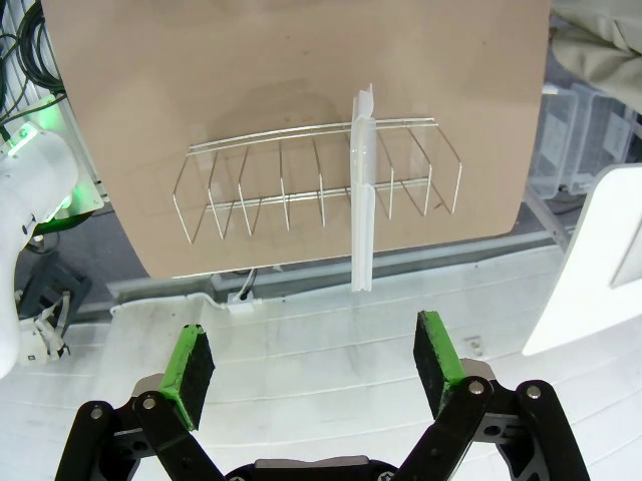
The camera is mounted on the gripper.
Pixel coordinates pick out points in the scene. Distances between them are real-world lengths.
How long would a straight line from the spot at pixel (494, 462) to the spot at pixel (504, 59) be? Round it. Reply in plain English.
Straight-line distance, the spot at pixel (494, 462) to the spot at pixel (504, 59): 1.30 m.
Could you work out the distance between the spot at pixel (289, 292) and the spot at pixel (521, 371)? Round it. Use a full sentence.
In the real scene, the spot at pixel (289, 292) and the spot at pixel (521, 371) are separated by 1.18 m, point to point.
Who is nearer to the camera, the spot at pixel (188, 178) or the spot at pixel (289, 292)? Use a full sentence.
Between the spot at pixel (188, 178) and the spot at pixel (289, 292), the one more in the foreground is the spot at pixel (188, 178).
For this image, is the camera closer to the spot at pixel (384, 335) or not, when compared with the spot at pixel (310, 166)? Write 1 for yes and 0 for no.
0
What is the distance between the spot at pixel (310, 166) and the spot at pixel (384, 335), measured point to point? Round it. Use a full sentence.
A straight line from the spot at pixel (310, 166) to the spot at pixel (384, 335) would be 1.28 m long.
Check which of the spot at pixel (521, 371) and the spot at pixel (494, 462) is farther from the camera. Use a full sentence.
Looking at the spot at pixel (521, 371) and the spot at pixel (494, 462), the one further back is the spot at pixel (521, 371).
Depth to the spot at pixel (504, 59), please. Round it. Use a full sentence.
The picture puts the spot at pixel (504, 59) at a depth of 0.36 m.
